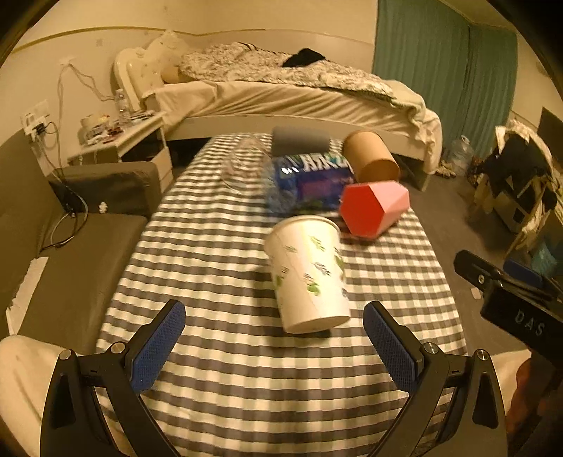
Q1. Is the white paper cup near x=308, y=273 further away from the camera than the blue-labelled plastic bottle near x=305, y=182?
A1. Nope

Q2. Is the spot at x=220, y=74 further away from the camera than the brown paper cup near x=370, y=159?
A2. Yep

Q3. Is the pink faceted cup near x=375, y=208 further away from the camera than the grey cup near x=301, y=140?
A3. Nope

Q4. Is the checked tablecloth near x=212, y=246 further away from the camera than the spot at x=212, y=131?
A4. Nope

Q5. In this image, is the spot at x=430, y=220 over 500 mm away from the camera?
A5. Yep

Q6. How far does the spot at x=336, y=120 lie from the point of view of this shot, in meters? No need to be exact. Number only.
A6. 1.08

